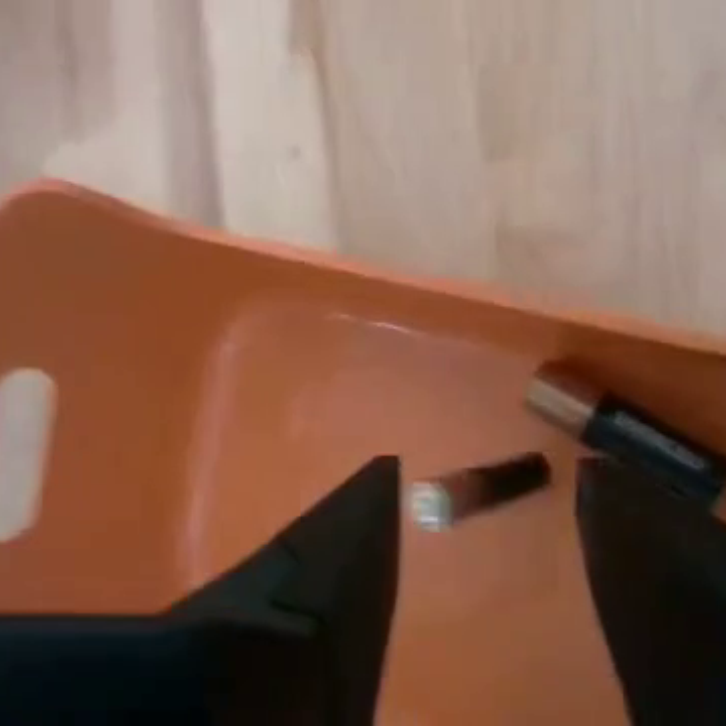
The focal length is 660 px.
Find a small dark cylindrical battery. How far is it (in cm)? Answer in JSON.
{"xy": [612, 424], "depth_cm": 14.9}
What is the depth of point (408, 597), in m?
0.185
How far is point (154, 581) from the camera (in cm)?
21.4
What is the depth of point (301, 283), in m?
0.192
